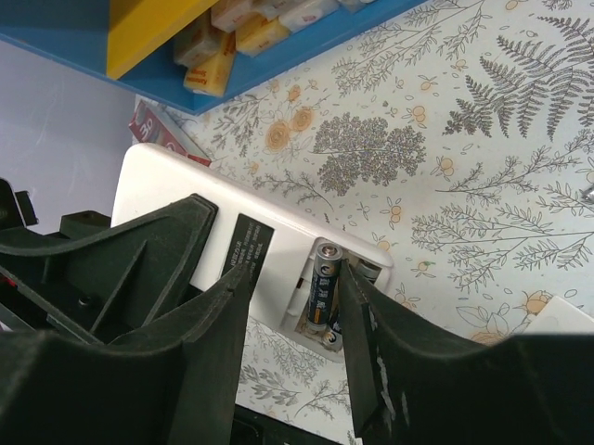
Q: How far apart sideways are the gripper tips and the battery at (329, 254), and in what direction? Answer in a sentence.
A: With respect to the gripper tips, the lateral displacement of the battery at (329, 254) is 0.5 in right.
